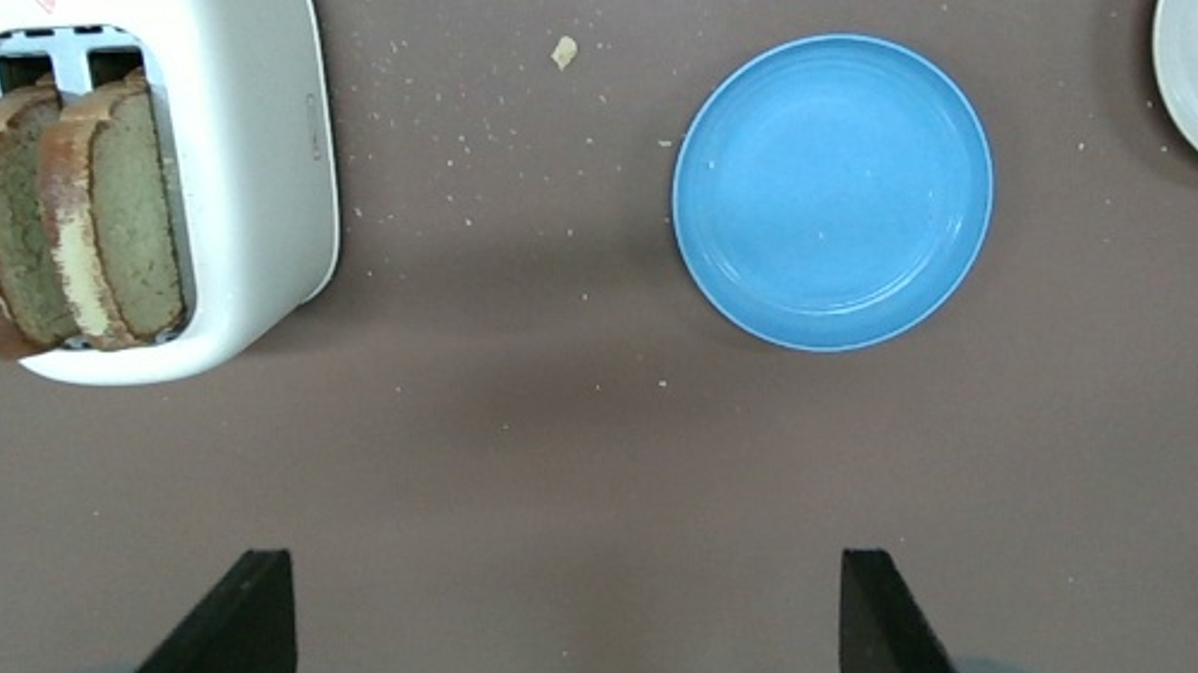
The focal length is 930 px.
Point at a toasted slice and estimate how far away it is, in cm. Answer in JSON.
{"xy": [101, 161], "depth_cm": 36.8}
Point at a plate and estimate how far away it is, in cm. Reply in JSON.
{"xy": [837, 166], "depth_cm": 58.6}
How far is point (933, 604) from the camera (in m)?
0.657
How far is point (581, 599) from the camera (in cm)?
65.2
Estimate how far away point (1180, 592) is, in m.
0.657
